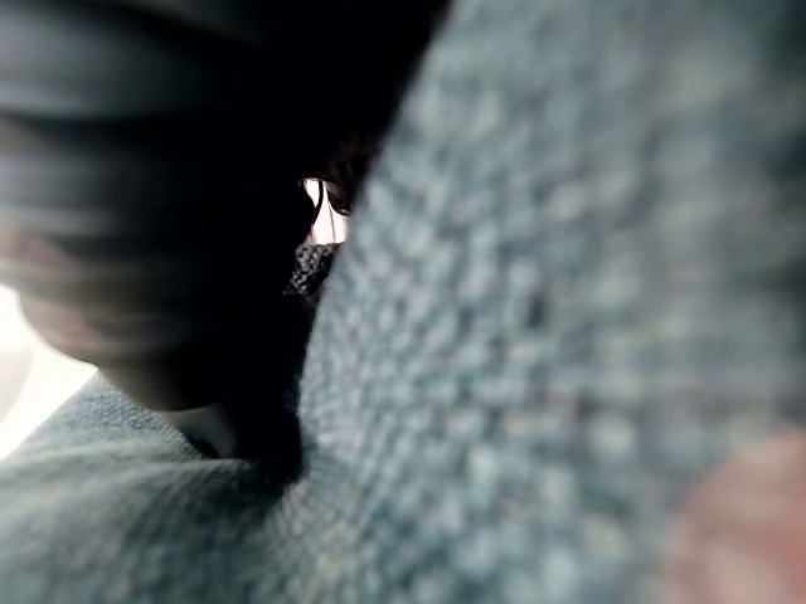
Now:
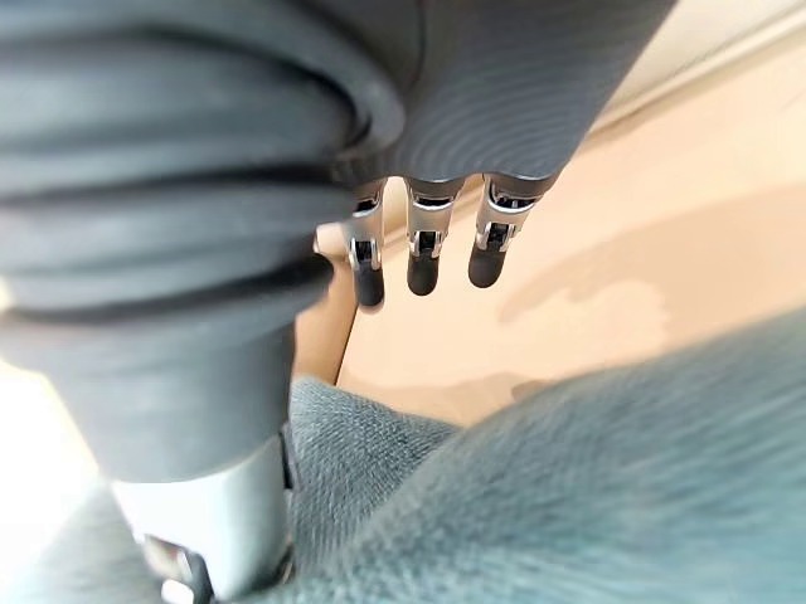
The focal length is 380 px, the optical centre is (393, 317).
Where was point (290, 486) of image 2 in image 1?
on the gripper
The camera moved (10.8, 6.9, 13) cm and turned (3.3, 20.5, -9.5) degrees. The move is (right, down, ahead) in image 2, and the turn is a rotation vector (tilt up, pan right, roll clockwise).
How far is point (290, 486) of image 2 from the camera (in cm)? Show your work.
In image 1: it moves with the camera, so can't triangulate
Depth ≈ 6.9 cm
